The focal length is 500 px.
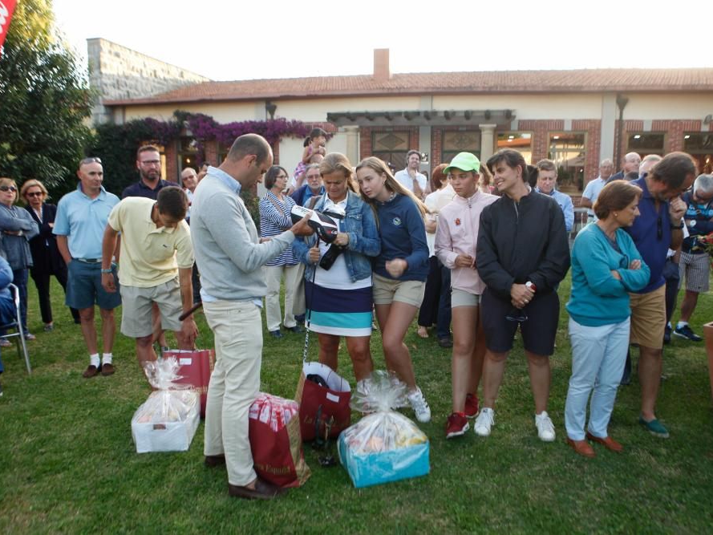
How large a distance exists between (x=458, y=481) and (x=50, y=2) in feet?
46.0

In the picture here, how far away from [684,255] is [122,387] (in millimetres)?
5938

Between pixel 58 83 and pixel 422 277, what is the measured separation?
12.5 m

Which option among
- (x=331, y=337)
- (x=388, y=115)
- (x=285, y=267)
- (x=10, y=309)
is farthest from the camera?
(x=388, y=115)

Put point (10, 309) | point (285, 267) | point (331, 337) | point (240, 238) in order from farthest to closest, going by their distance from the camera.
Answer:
point (285, 267), point (10, 309), point (331, 337), point (240, 238)

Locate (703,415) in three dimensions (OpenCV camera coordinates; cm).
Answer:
(261, 111, 369)

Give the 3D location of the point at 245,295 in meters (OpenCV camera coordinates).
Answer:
(-0.59, 0.15, 2.72)

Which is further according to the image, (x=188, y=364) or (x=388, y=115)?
(x=388, y=115)

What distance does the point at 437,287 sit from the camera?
5800mm

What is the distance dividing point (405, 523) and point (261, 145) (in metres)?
2.12

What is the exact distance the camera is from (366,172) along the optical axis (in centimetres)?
342

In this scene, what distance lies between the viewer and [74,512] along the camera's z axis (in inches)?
108

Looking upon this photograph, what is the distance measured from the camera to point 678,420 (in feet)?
11.9

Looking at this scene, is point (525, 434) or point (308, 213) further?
point (525, 434)

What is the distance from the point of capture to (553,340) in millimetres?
3248

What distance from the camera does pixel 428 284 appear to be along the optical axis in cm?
579

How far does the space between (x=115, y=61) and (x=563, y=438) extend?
21.9 metres

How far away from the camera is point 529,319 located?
3.25 m

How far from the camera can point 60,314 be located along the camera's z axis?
23.9 feet

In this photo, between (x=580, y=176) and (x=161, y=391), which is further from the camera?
(x=580, y=176)

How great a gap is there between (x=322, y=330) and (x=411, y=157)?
473 centimetres

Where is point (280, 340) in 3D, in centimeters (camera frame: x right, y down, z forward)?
(-86, 82, 571)

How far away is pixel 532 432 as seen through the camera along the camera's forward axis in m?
3.48
